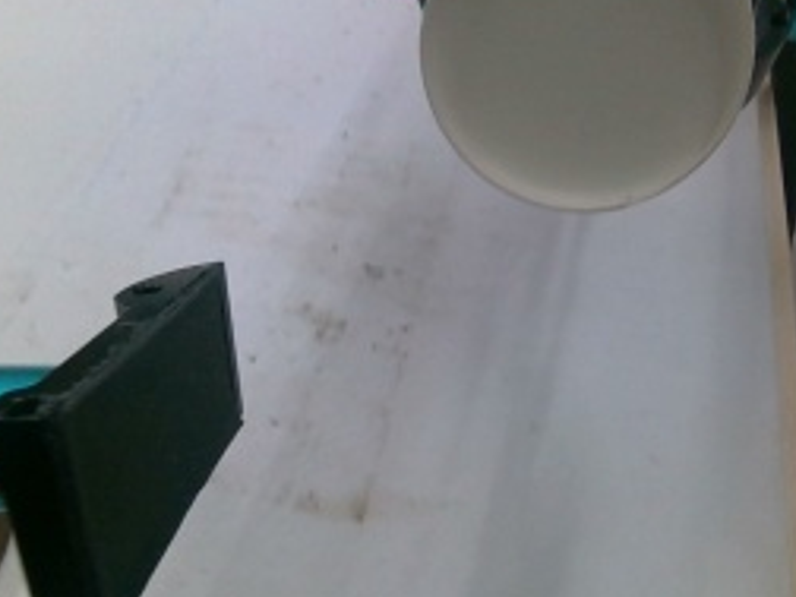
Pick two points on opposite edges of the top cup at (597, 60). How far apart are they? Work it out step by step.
Physical span ~ 5.4 cm
Edges: (421, 60), (750, 60)
Span in the image = 750 - 421 = 329 px
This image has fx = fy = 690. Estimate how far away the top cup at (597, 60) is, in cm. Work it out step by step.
Distance = focal length * physical span / span in the image = 690 * 5.4 / 329 = 11.3 cm
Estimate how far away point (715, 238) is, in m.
0.302
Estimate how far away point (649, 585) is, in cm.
21.6
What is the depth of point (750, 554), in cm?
22.3
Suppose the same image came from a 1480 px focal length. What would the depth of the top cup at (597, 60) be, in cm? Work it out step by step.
Distance = focal length * physical span / span in the image = 1480 * 5.4 / 329 = 24.3 cm
